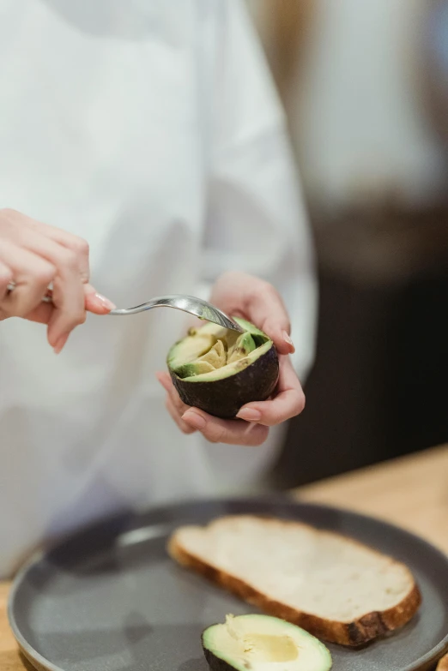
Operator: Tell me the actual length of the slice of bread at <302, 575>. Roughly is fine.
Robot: About 19 centimetres.
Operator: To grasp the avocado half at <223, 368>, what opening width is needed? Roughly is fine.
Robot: Something like 7 centimetres.
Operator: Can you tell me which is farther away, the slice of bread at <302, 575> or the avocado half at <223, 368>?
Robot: Looks like the slice of bread.
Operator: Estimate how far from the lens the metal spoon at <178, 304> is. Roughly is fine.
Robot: The depth is 66 centimetres.
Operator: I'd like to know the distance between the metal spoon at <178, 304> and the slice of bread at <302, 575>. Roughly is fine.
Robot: They're about 25 centimetres apart.
